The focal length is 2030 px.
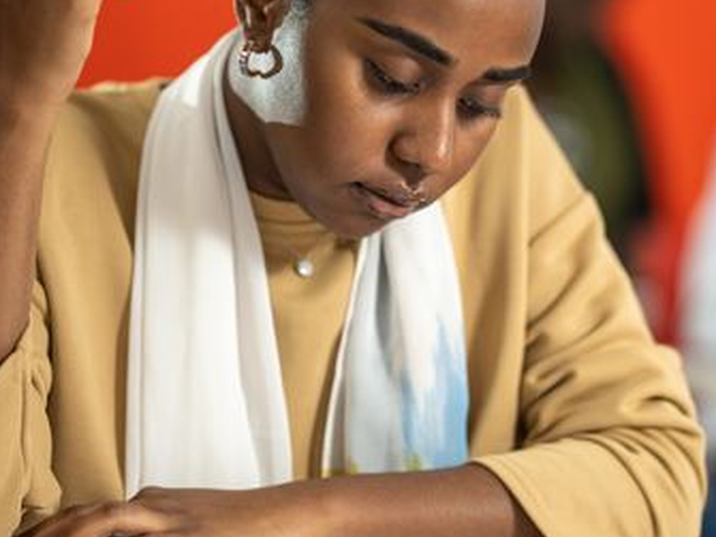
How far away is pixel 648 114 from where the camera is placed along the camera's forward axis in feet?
15.9

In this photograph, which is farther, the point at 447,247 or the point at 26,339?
the point at 447,247

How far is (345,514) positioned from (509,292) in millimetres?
297

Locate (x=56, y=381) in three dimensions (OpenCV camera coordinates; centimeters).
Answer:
(-21, 8, 142)

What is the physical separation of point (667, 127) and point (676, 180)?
147 mm

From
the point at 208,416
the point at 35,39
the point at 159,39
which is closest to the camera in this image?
the point at 35,39

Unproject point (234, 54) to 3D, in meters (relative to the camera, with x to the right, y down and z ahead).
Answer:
(-0.09, -0.16, 1.52)

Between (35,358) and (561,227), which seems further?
(561,227)

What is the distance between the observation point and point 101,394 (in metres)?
1.44

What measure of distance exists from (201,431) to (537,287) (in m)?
0.31

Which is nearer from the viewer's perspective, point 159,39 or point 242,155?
point 242,155

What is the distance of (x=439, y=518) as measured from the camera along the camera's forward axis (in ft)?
4.50

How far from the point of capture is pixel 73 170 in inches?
57.5

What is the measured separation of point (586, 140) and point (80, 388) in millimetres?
3137

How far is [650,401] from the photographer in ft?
5.12

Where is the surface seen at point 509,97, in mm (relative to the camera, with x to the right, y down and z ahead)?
(122, -138, 1628)

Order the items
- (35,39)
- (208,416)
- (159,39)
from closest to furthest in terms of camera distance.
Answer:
(35,39)
(208,416)
(159,39)

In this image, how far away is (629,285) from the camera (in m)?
1.65

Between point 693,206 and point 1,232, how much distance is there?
4.19 m

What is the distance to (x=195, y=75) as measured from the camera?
154cm

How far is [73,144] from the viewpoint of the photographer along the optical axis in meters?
1.47

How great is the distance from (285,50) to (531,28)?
0.56ft

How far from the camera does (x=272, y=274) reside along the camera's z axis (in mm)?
1540
